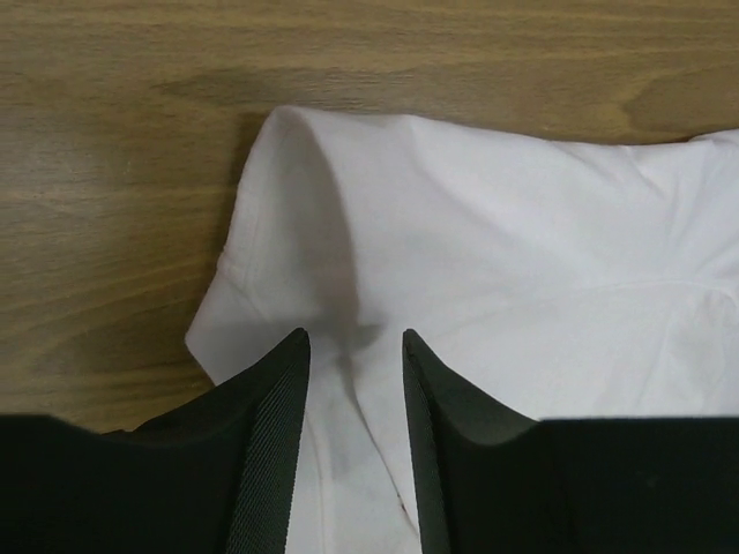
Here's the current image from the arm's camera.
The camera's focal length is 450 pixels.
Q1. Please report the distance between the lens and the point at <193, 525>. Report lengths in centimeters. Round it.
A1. about 6 cm

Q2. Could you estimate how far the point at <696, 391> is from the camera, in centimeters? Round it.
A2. about 27 cm

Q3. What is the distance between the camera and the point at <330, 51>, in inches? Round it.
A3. about 6 in

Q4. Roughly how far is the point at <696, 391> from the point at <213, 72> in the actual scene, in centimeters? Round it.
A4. about 31 cm

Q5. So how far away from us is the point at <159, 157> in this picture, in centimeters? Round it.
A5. about 13 cm

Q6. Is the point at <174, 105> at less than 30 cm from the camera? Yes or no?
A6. yes

